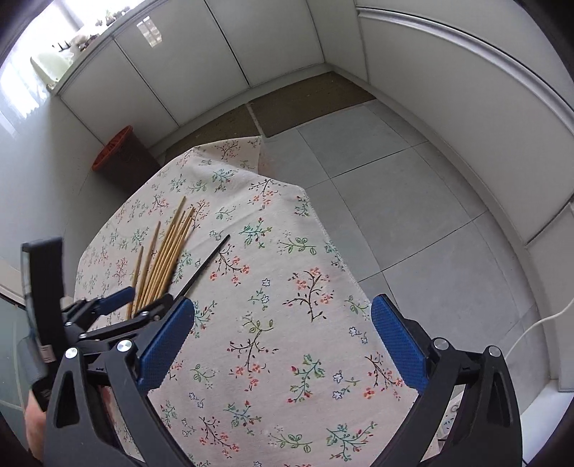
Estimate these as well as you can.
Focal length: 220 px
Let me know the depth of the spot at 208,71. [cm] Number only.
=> 74.3
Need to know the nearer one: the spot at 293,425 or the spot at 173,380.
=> spot at 293,425
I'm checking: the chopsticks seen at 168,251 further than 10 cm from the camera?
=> Yep
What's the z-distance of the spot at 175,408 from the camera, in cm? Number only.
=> 19.6
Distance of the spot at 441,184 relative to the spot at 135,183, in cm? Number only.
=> 116.1
